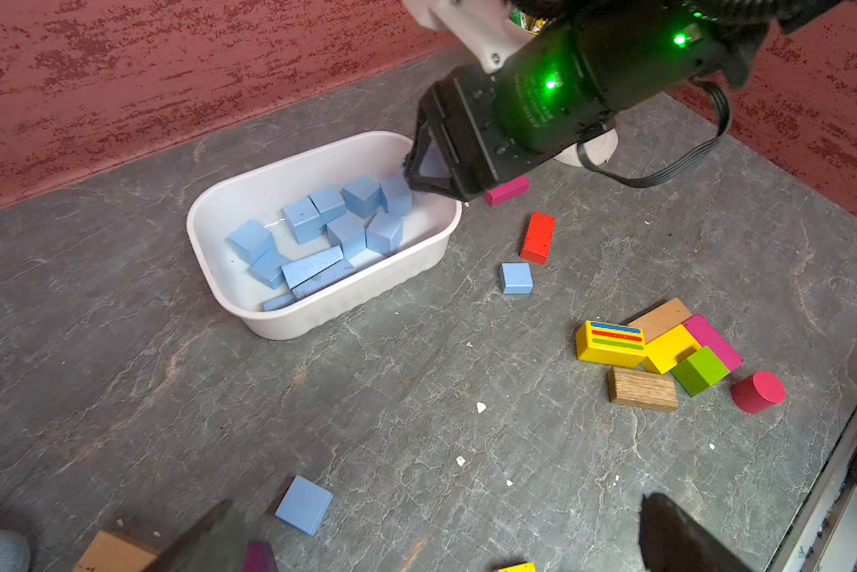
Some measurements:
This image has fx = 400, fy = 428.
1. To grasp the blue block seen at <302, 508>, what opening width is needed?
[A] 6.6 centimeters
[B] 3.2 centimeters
B
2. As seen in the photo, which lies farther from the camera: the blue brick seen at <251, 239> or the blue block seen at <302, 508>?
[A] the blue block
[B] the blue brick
B
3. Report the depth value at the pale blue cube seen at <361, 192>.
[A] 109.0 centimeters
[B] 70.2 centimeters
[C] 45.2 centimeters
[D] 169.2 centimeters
C
